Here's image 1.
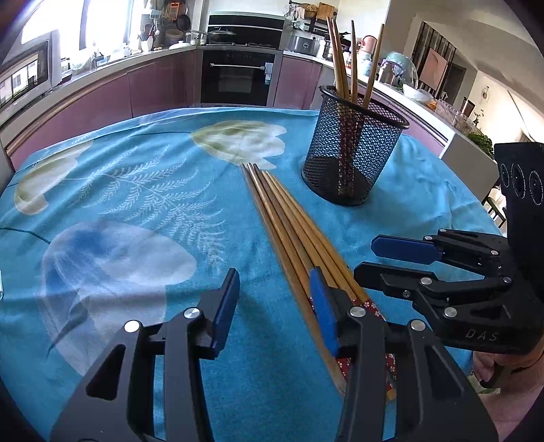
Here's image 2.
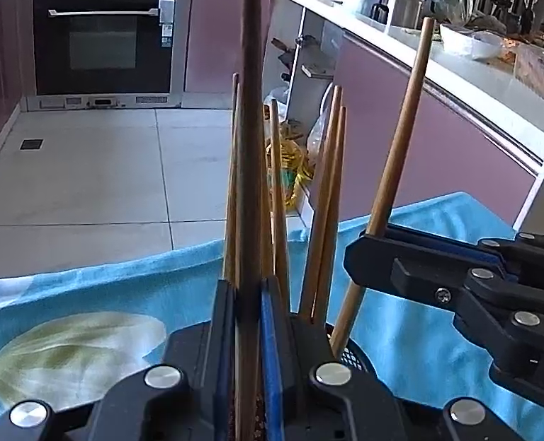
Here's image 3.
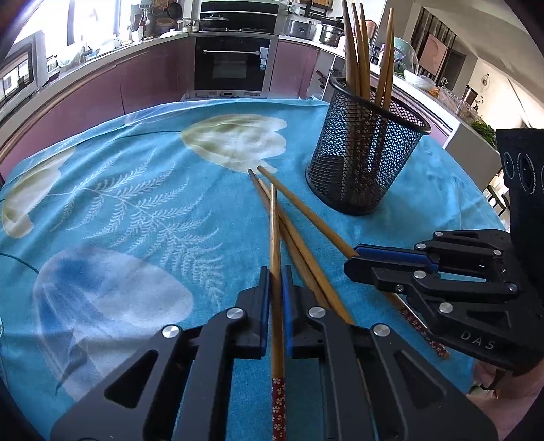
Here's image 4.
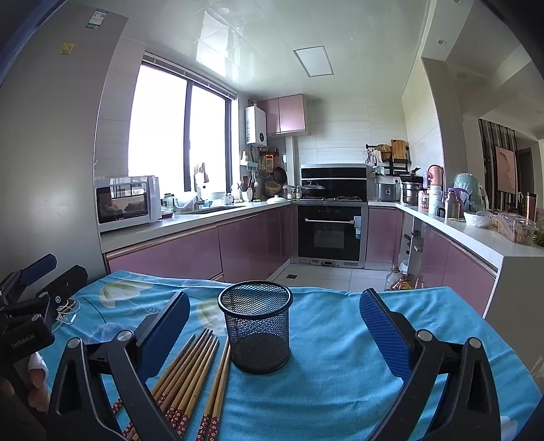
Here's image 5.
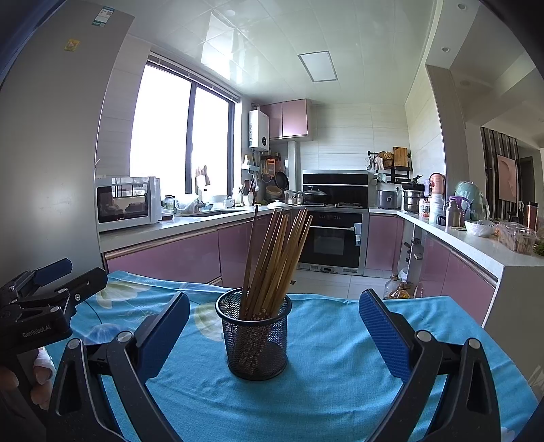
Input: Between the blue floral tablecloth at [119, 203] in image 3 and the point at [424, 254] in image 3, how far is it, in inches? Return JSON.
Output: {"answer_in": 9.2}
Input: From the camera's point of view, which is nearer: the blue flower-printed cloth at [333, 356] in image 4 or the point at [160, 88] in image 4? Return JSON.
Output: {"answer": "blue flower-printed cloth at [333, 356] in image 4"}
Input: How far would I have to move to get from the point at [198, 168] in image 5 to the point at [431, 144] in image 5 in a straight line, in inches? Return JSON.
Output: {"answer_in": 82.6}
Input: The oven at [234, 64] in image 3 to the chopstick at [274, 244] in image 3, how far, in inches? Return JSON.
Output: {"answer_in": 91.4}
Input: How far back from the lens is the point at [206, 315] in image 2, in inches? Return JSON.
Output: {"answer_in": 12.9}
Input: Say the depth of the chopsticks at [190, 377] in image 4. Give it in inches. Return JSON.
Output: {"answer_in": 8.1}
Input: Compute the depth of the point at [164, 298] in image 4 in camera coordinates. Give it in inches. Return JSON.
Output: {"answer_in": 16.0}
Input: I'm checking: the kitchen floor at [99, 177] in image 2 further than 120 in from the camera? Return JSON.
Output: {"answer": false}
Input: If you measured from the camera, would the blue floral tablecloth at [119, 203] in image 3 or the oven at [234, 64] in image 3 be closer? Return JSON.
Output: {"answer": "blue floral tablecloth"}
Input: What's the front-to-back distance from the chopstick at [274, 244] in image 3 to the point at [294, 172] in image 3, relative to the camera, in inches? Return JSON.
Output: {"answer_in": 2.5}
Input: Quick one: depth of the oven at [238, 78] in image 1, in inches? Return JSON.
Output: {"answer_in": 73.6}
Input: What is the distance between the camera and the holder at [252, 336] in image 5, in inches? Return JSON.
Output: {"answer_in": 7.8}
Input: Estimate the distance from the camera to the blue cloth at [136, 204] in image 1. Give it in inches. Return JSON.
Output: {"answer_in": 6.2}
